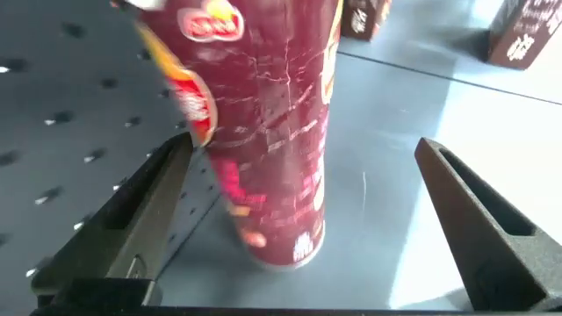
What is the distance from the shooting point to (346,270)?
0.211m

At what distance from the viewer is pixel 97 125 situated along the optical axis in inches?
5.26

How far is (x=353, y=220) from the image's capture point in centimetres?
23.7

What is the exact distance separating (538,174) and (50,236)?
0.367 m

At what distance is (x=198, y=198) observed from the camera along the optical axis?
22.7 cm

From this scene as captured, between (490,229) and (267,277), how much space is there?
15.9 centimetres

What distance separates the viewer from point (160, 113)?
16.4cm

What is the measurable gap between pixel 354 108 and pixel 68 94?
10.79 inches

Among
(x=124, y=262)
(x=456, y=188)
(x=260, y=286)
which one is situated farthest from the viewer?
(x=260, y=286)

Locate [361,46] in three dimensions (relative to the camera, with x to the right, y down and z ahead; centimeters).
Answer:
(11.5, -16.3, 41.1)

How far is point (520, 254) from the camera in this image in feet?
0.236

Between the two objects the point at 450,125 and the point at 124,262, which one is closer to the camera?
the point at 124,262

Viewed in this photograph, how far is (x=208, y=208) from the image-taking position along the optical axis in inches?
9.59

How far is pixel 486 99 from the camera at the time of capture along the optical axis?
337mm

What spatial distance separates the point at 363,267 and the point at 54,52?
216mm

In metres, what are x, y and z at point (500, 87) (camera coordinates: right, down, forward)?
(0.265, -0.089, 0.348)

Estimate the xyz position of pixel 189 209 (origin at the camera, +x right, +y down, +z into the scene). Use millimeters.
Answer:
(-70, 37, 221)

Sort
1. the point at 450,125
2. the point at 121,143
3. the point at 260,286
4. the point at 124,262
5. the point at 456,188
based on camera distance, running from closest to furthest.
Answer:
1. the point at 124,262
2. the point at 456,188
3. the point at 121,143
4. the point at 260,286
5. the point at 450,125

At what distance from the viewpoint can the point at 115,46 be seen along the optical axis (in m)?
0.128

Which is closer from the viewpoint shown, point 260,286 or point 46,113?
point 46,113

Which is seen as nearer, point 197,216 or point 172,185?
point 172,185

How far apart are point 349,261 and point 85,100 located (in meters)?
0.192
